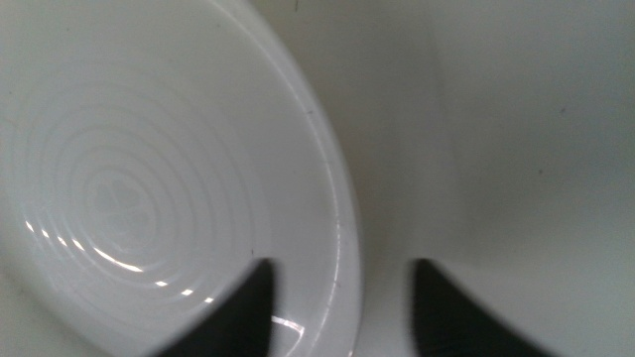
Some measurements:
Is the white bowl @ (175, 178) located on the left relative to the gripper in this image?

Yes.

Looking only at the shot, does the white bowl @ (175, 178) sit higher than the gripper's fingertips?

Yes.

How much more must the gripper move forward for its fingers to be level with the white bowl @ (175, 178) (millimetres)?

Something like 33 millimetres.

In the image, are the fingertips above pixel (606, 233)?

No.

